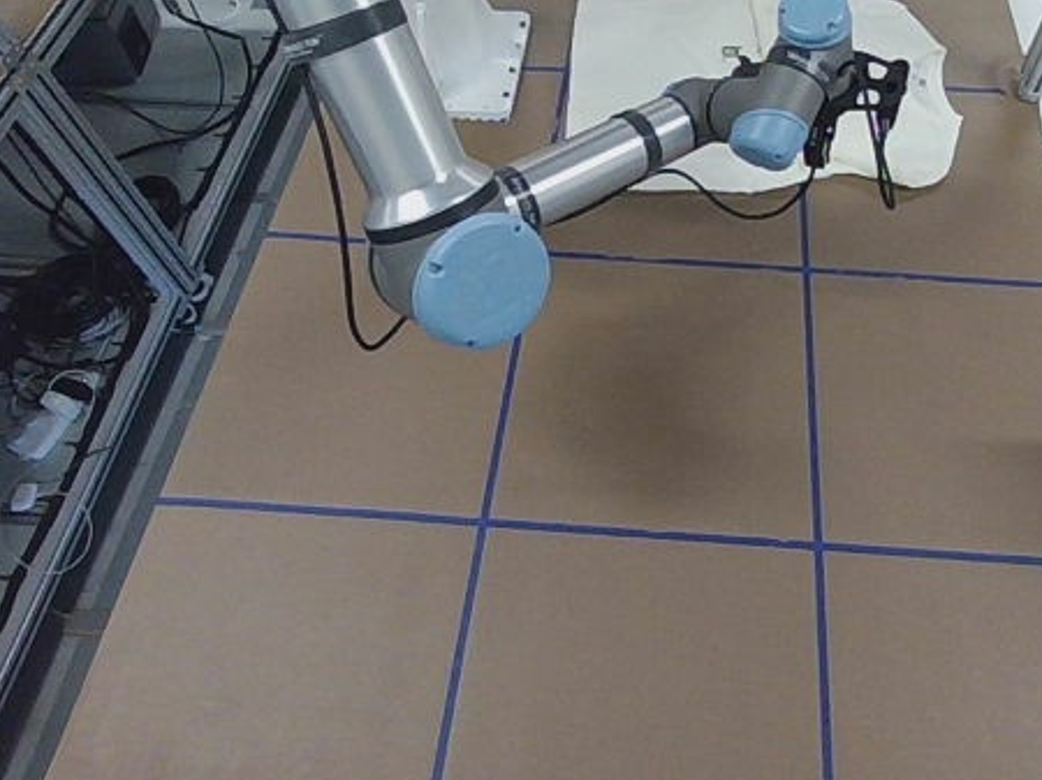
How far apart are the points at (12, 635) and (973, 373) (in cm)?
181.5
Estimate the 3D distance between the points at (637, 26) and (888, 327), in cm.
73.2
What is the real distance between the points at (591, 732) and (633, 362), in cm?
44.7
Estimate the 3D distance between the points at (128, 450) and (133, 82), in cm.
113.4
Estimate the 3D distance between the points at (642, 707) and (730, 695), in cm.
9.5
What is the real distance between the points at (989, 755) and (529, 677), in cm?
48.9
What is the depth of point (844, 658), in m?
0.94
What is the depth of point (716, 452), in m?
1.08
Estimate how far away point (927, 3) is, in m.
1.60
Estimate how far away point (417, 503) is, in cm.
103.7
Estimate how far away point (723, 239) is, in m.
1.27
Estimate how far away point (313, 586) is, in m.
0.98
